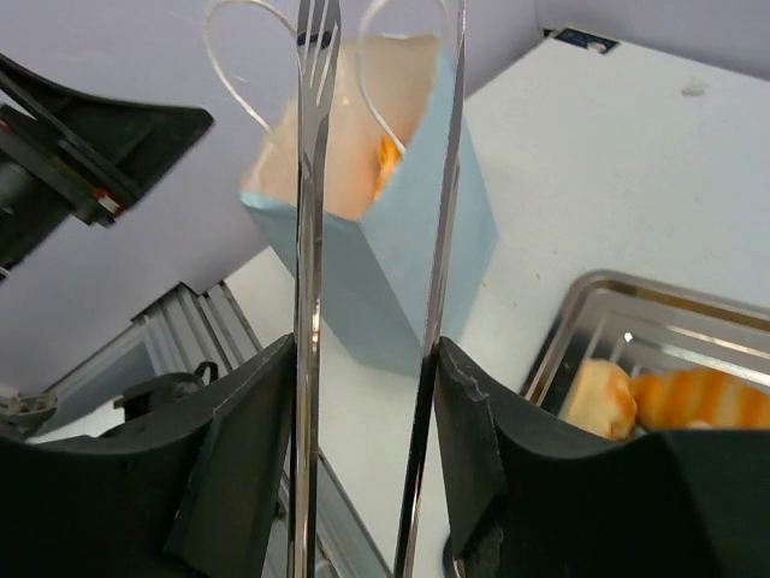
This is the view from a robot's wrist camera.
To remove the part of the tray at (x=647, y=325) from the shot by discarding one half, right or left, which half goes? right
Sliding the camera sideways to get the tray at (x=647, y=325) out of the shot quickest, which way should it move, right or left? left
